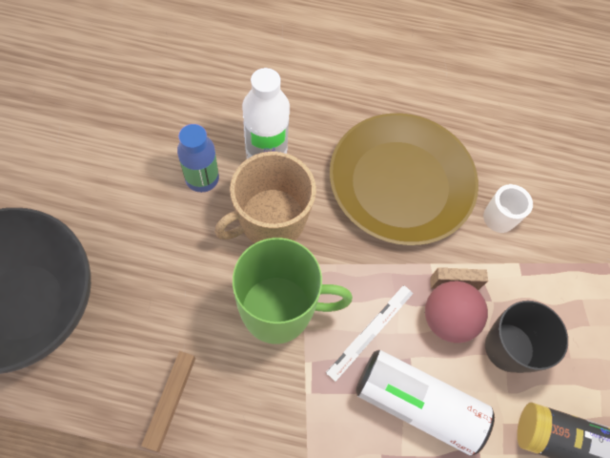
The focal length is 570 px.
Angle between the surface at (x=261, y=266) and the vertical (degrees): 3
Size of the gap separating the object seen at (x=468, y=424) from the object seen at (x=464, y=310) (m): 0.043
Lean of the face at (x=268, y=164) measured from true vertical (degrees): 5
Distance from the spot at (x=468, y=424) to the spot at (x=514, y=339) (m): 0.134
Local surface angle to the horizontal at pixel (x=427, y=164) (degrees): 0
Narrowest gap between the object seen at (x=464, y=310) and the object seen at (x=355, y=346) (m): 0.023
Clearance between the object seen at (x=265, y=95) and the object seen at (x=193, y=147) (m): 0.039
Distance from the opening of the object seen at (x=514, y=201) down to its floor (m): 0.044
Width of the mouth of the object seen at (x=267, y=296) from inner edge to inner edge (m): 0.083
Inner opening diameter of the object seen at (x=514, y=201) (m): 0.035
